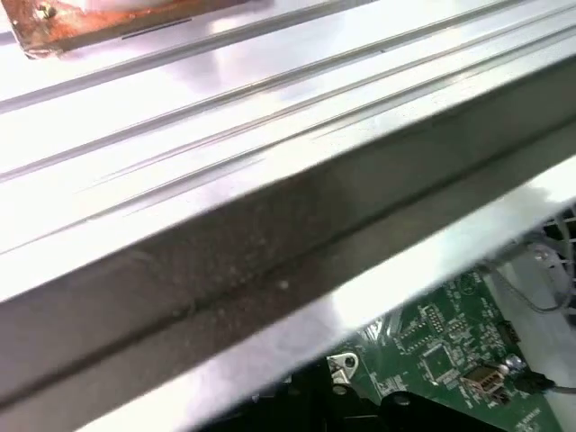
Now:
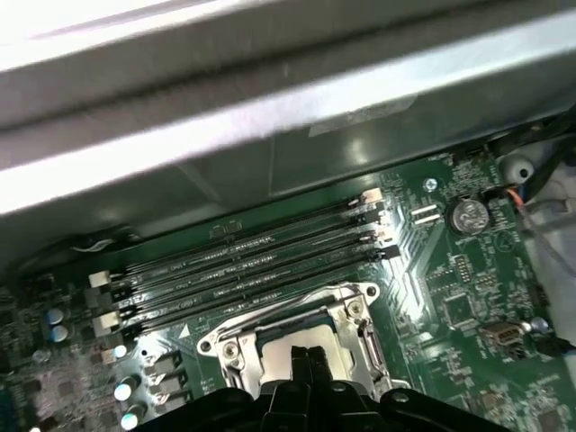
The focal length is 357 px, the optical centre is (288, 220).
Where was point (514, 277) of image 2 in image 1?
[482, 318]
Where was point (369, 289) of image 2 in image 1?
[347, 360]
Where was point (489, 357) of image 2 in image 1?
[474, 406]
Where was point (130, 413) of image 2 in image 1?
out of view
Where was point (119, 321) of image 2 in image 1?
out of view
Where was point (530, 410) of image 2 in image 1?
out of view
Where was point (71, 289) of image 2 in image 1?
out of view
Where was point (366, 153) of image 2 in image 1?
hidden
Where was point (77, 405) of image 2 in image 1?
out of view
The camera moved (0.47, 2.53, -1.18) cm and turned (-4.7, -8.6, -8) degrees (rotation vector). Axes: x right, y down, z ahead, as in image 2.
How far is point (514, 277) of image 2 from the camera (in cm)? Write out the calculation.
In image 1: (482, 318)
Lens distortion: small
Corrected for the turn = (482, 318) rotated by (4.7, 8.6, 8) degrees = (537, 327)
Parallax in y = 327 - 277 = 50 px
Pixels from centre = 327 - 220 = 107 px
Depth = (focal length × move down - pixels from centre × move ahead) / parallax = (357 × 2.53 - 107 × (-1.18)) / 50 = (903.21 - (-126.26)) / 50 = 1029.47 / 50 = 20.6 cm
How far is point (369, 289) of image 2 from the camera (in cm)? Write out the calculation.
In image 1: (347, 360)
Lens distortion: small
Corrected for the turn = (347, 360) rotated by (4.7, 8.6, 8) degrees = (383, 342)
Parallax in y = 342 - 289 = 53 px
Pixels from centre = 342 - 220 = 122 px
Depth = (focal length × move down - pixels from centre × move ahead) / parallax = (357 × 2.53 - 122 × (-1.18)) / 53 = (903.21 - (-143.96)) / 53 = 1047.17 / 53 = 19.8 cm
